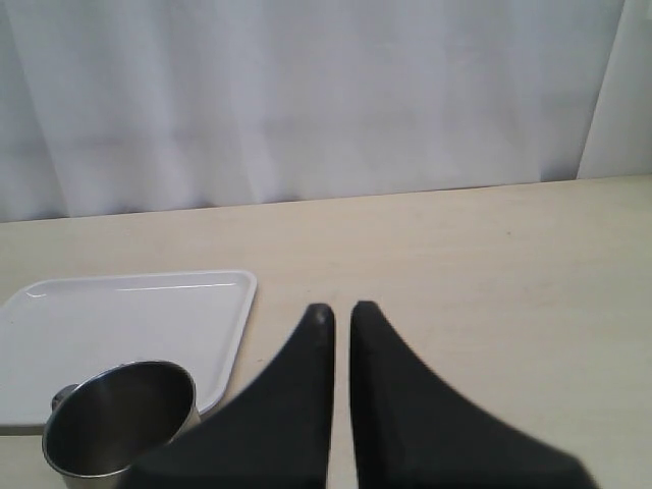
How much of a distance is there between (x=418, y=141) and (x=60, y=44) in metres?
0.405

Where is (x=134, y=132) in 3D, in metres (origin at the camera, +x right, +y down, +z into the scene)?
(-0.221, -0.107, 0.589)

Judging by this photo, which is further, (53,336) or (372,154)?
(372,154)

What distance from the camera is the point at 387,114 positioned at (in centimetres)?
58.3

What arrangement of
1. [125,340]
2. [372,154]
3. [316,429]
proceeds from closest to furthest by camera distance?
[316,429], [125,340], [372,154]

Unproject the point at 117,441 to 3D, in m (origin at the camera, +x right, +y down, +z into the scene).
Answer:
(-0.121, 0.126, 0.295)

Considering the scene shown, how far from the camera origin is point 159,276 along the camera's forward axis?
1.635ft

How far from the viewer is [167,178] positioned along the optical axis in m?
0.623

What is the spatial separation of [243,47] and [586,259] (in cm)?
40.8

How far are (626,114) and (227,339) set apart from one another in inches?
20.20

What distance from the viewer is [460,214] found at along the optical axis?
1.907ft

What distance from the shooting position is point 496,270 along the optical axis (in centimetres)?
48.0

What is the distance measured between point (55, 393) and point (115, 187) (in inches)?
12.02

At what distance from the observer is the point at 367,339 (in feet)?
0.311

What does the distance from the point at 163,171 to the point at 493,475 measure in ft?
2.010

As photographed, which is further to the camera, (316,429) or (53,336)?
(53,336)

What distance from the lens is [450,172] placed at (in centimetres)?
62.6

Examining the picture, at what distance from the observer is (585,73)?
1.841 ft

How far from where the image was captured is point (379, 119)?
1.924ft

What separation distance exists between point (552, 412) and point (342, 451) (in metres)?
0.142

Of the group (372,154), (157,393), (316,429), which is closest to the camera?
(316,429)

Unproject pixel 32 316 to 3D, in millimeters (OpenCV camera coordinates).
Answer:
(-270, 85, 468)
